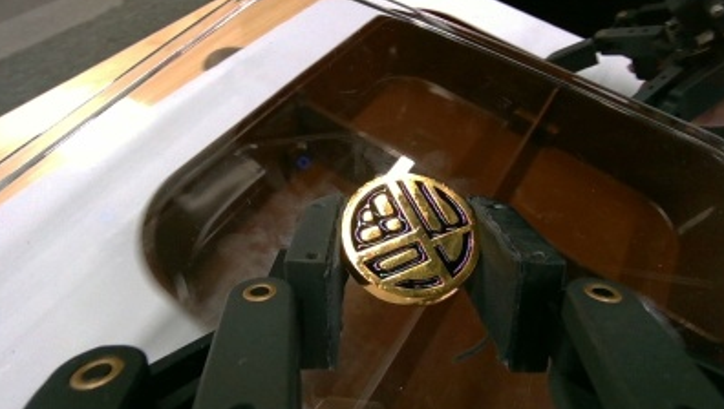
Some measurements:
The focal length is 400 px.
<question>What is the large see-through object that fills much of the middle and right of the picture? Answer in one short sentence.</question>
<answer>It is a brown see-through plastic tray with compartments.</answer>
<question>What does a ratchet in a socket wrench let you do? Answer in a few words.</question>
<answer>Turn a fastener without repositioning the wrench</answer>
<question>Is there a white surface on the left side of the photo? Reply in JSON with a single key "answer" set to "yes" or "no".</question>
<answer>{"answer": "yes"}</answer>
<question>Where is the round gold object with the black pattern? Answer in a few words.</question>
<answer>Between the gripper's jaws</answer>
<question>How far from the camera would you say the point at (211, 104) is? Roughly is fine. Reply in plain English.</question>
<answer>I'd say 294 mm.</answer>
